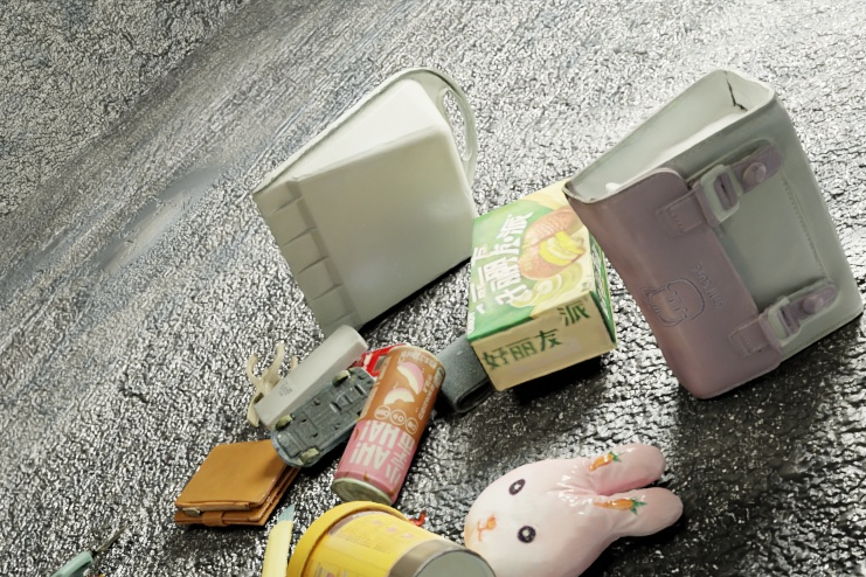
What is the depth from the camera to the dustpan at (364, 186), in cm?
115.0
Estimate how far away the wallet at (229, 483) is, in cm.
107.5
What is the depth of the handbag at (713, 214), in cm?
76.3
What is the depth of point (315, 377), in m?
1.099
